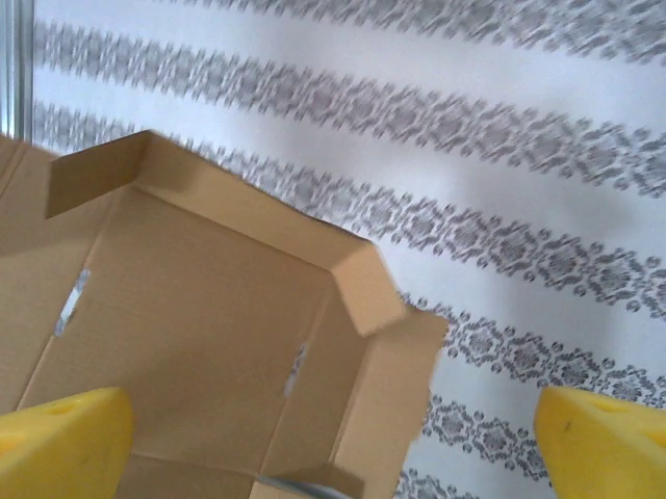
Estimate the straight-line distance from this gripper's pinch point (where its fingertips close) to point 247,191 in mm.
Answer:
171

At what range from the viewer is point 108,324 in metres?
0.240

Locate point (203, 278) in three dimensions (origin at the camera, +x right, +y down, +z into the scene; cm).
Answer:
(-8.4, 1.6, 26.4)

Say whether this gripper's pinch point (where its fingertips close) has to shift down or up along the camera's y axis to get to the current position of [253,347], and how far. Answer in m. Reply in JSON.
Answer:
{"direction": "down", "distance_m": 0.029}

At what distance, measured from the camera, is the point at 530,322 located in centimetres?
52.8

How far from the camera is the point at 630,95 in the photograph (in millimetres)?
451

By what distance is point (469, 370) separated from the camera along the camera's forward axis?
56.6 cm

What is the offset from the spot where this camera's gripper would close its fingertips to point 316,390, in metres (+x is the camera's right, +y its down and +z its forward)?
(-0.013, 0.065, 0.207)

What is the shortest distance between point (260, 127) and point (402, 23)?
0.237m

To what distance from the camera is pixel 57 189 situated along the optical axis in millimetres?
191

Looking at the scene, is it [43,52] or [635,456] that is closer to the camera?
[635,456]

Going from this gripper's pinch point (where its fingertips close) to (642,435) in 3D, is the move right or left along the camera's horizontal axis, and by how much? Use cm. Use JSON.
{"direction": "right", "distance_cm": 5.2}

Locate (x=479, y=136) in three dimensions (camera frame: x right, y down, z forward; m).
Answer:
(0.182, -0.146, 0.509)

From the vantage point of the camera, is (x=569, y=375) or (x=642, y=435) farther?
(x=569, y=375)

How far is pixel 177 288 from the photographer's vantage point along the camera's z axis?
0.256m

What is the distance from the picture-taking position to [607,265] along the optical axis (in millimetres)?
485

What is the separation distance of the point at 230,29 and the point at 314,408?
0.539 m

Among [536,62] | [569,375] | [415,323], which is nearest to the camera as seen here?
[415,323]

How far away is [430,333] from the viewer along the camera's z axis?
309mm

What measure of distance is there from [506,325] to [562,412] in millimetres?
494

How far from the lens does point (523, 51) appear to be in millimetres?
478

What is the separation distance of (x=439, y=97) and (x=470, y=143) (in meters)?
0.071

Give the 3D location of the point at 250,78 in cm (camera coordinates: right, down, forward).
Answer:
(-12.0, -25.4, 59.0)

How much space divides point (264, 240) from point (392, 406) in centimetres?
15.5

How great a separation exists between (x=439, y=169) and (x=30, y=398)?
18.63 inches

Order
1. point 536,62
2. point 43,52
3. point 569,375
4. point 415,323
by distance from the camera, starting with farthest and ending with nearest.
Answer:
point 43,52, point 569,375, point 536,62, point 415,323

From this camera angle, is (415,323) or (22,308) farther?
(415,323)
